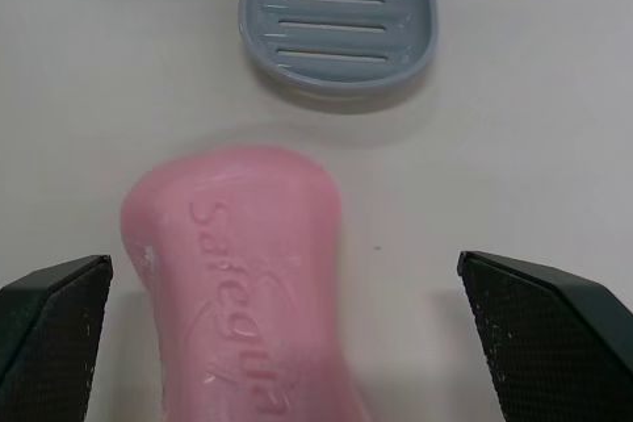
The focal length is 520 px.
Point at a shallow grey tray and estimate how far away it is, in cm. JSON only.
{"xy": [336, 9], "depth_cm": 14.7}
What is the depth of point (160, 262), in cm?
9.9
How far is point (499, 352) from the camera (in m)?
0.087
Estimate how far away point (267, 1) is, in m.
0.147
